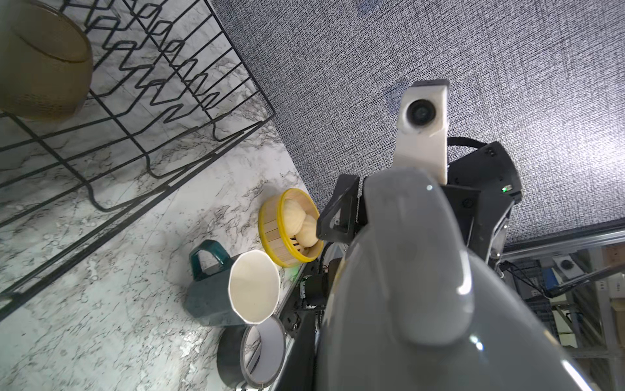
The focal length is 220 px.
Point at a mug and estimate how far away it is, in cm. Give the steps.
Pixel: (252, 288)
Edges: (193, 281), (279, 291)
Apparent span = √((279 − 193)² + (291 − 281)²) = 87 px
Real span ≈ 11.2 cm
Distance = focal length × real span / apparent span = 220 × 11.2 / 87 = 28.3 cm
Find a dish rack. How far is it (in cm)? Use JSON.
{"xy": [174, 90], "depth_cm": 39.1}
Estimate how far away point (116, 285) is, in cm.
24.7
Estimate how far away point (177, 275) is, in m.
0.30
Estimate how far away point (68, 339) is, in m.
0.21
